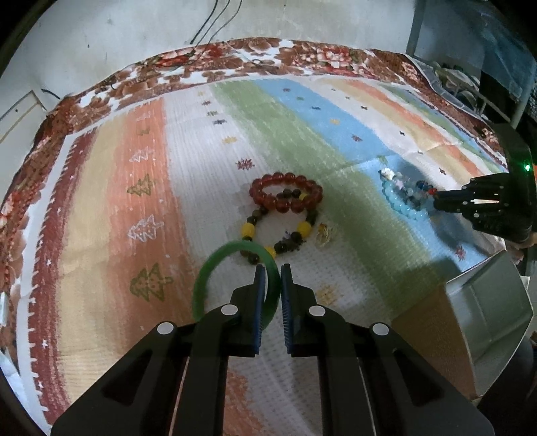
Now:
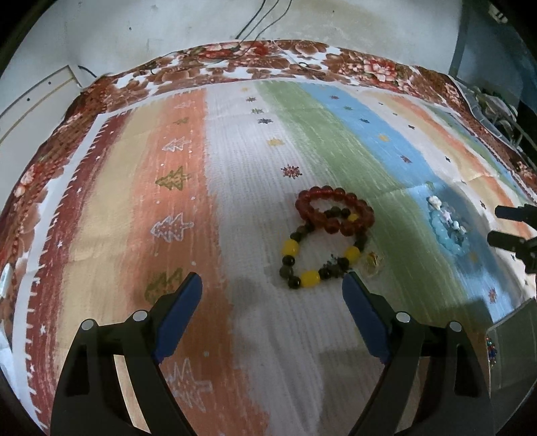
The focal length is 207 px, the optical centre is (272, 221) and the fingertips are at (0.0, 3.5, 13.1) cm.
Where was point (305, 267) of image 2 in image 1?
[262, 245]
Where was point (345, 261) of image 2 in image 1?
[298, 235]
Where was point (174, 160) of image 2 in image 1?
[141, 169]
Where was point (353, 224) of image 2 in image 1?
[302, 202]
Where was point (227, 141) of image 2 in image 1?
[185, 145]
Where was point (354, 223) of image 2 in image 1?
[303, 201]
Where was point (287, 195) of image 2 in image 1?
[242, 185]
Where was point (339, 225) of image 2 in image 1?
[289, 205]
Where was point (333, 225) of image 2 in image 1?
[283, 206]
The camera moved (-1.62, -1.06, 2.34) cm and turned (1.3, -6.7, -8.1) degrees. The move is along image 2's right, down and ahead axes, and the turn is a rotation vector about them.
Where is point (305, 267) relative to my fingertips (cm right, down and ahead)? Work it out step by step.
In image 1: (262, 245)
Lens distortion: too large to triangulate
Depth ~ 15.7 cm
Right of the camera = (x - centre x) * depth / focal length = (305 - 272) * 15.7 / 207 = 2.5 cm
Down from the camera = (y - centre y) * depth / focal length = (267 - 221) * 15.7 / 207 = 3.5 cm
From the fingertips = (right, down, depth) - fingertips = (2.5, 3.5, 15.7) - (0.0, 3.5, 13.1) = (2.5, 0.0, 2.6) cm
Between the fingers? no
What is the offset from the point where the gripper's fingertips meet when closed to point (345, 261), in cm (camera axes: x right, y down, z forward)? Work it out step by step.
In image 1: (298, 235)
Lens distortion: too large to triangulate
Depth ~ 15.5 cm
Right of the camera ~ 5.8 cm
Down from the camera ~ 3.2 cm
From the fingertips = (right, down, depth) - fingertips = (5.8, 3.2, 15.5) - (0.0, 3.5, 13.1) = (5.8, -0.3, 2.4) cm
Between the fingers? no
